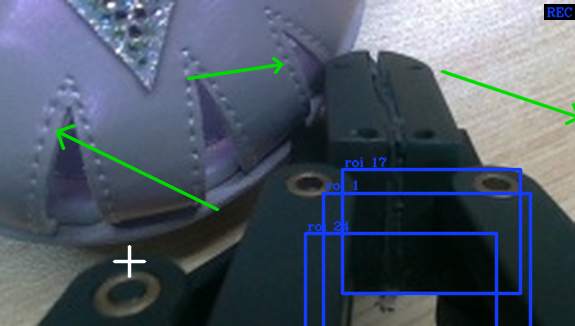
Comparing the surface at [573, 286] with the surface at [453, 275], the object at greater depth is the surface at [453, 275].
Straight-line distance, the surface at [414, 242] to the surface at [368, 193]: 1 cm.
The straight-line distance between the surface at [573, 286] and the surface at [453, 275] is 2 cm.
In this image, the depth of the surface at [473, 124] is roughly 12 cm.
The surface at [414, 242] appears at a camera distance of 8 cm.
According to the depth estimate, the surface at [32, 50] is 8 cm from the camera.
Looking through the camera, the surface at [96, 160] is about 8 cm away.
